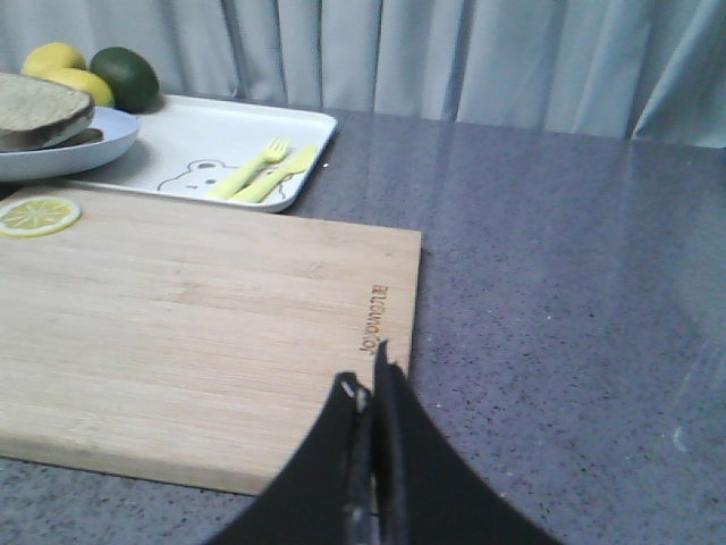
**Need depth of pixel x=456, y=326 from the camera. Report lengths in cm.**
That's 36.4 cm.

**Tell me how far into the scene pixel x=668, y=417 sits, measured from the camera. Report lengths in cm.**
Approximately 30.7 cm.

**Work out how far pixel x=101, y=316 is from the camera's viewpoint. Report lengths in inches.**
About 12.9 in.

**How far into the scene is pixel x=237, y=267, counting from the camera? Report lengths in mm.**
378 mm, roughly.

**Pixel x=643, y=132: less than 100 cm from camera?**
yes

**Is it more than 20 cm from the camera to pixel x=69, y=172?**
yes

